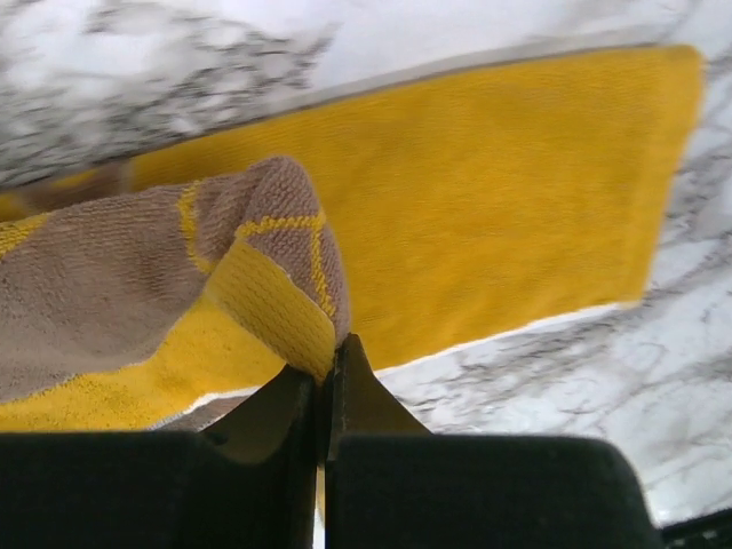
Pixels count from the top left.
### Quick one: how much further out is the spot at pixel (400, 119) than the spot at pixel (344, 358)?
59 mm

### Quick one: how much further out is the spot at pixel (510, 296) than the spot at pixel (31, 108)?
83 mm

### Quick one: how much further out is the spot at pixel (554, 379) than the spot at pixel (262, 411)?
195 mm

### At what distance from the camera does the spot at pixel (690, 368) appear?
306 mm

